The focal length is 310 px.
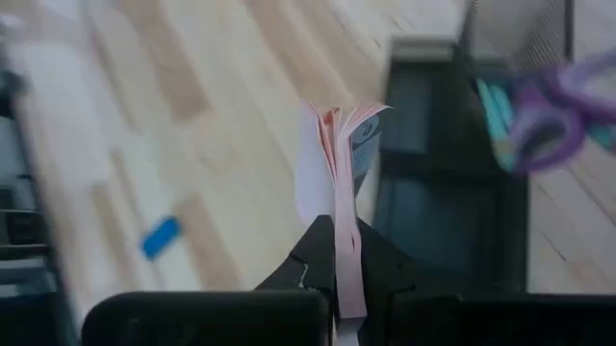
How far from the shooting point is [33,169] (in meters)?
0.380

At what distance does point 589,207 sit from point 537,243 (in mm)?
49

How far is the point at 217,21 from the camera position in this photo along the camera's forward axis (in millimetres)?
363

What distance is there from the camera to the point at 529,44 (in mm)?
278

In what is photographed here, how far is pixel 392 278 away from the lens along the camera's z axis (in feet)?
0.209

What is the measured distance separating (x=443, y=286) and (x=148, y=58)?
0.417 meters

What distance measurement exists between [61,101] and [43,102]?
28 mm

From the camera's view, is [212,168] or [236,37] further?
[236,37]

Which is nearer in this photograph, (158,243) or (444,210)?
(444,210)

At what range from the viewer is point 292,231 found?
0.963ft

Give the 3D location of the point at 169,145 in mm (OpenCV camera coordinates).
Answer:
(-154, -33, 343)

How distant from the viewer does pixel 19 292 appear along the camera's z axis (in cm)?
32.7

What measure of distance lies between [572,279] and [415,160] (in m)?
0.149

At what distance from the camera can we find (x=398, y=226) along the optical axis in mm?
273

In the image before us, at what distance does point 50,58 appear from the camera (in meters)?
0.412

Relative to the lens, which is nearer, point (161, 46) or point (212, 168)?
point (212, 168)

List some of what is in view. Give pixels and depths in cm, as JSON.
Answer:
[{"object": "thin packet", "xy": [339, 173], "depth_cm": 10.4}]

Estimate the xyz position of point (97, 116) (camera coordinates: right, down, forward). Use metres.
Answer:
(-0.256, -0.071, 0.374)
